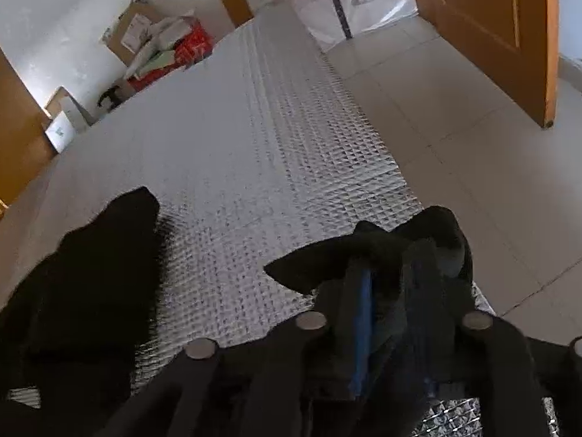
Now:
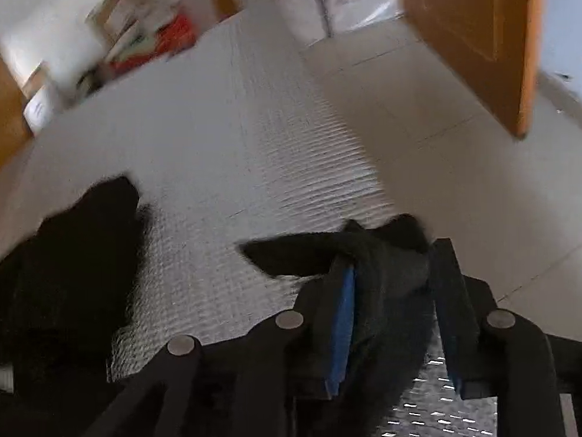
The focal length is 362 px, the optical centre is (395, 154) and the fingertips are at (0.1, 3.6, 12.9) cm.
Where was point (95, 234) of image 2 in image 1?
[114, 248]
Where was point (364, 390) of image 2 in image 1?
[392, 393]
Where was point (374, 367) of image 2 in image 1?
[401, 368]
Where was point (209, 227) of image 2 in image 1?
[231, 234]
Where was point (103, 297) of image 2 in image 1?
[124, 311]
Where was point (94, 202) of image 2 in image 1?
[111, 215]
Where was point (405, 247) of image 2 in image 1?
[438, 240]
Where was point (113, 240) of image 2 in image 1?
[133, 254]
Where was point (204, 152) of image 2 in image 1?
[223, 158]
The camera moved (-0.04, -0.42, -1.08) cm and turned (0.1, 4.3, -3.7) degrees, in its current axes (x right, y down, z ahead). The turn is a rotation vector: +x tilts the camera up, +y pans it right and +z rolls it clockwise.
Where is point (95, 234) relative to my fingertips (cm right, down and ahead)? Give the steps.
In image 1: (114, 248)
Lens distortion: too large to triangulate
Estimated depth ~ 18.4 cm
Right of the camera ~ -21.0 cm
Down from the camera ~ 5.5 cm
From the fingertips = (right, down, depth) - fingertips = (-21.0, 5.5, 18.4) - (0.1, 3.6, 12.9) = (-21.1, 1.9, 5.5) cm
Is that point where the fingertips would close? no
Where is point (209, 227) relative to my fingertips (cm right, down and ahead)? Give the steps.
In image 1: (231, 234)
Lens distortion: too large to triangulate
Estimated depth ~ 22.0 cm
Right of the camera ~ -12.7 cm
Down from the camera ~ 4.9 cm
From the fingertips = (right, down, depth) - fingertips = (-12.7, 4.9, 22.0) - (0.1, 3.6, 12.9) = (-12.8, 1.3, 9.1) cm
Is that point where the fingertips would close? no
